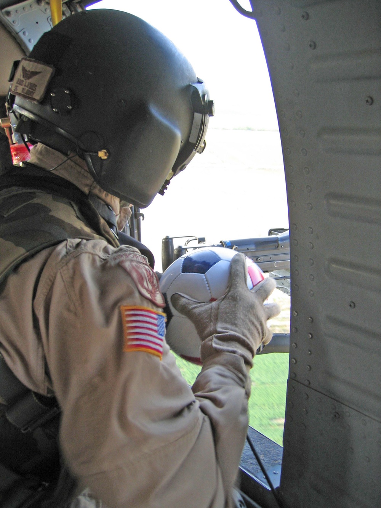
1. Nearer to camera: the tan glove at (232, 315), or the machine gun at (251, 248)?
The tan glove.
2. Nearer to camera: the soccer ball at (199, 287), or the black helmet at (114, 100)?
The black helmet.
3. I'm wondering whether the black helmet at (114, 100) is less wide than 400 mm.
Yes.
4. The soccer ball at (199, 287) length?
20.5 cm.
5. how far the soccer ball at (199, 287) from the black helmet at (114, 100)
37.0 cm.
